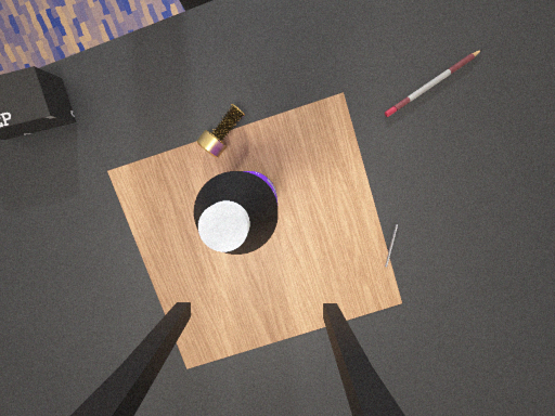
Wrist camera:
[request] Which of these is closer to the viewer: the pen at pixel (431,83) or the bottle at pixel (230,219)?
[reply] the bottle
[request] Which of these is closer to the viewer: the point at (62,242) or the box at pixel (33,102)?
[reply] the box at pixel (33,102)
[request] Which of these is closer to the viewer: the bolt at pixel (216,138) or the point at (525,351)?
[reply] the bolt at pixel (216,138)
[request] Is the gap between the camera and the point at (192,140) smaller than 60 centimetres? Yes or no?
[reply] yes
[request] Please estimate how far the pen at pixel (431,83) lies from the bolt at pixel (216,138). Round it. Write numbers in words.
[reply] twenty-six centimetres
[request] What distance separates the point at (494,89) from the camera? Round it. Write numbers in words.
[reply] thirty-four centimetres
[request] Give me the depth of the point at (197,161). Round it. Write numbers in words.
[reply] thirty-five centimetres
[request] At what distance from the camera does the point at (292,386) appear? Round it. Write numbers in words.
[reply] thirty-nine centimetres
